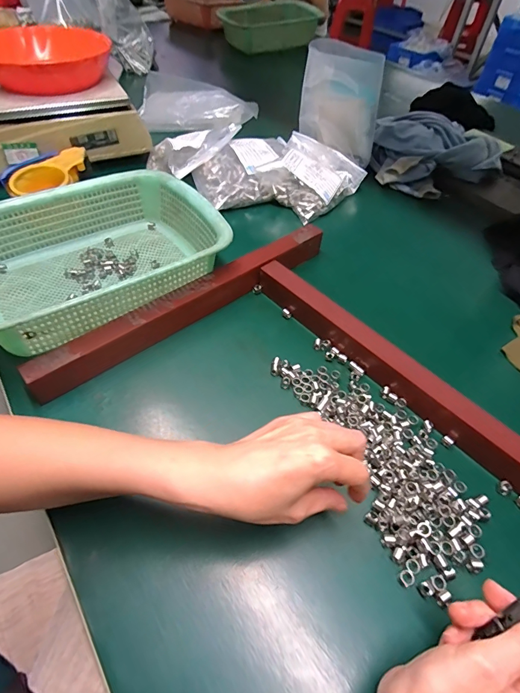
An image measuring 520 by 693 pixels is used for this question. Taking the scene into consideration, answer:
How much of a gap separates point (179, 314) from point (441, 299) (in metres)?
0.381

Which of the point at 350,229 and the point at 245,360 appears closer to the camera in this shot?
the point at 245,360

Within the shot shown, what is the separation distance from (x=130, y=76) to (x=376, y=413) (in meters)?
1.136

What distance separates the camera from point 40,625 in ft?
1.251

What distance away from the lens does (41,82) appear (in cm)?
59.3

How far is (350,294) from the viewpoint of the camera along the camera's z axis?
569mm

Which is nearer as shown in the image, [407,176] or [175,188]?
[175,188]

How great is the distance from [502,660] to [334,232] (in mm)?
541

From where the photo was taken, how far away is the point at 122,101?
624 mm

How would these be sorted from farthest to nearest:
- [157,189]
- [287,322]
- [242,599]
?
[157,189] → [287,322] → [242,599]

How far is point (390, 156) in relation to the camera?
0.678 metres

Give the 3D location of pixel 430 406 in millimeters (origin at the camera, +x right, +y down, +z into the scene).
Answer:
(172, 61, 378)

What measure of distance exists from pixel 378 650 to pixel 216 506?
0.517 feet

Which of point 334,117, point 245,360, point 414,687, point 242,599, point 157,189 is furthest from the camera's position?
point 334,117

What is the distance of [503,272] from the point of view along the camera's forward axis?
0.520 meters

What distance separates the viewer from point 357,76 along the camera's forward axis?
54.7 centimetres

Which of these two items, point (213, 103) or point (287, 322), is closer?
point (287, 322)

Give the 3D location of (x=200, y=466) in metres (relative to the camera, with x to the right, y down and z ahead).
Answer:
(-0.039, 0.078, 0.244)

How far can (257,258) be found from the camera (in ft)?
1.570

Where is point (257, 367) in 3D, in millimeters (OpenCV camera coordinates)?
(-2, 23, 408)

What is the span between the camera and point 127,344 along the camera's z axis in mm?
399

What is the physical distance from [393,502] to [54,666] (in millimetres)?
324

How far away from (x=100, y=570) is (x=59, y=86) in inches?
27.85
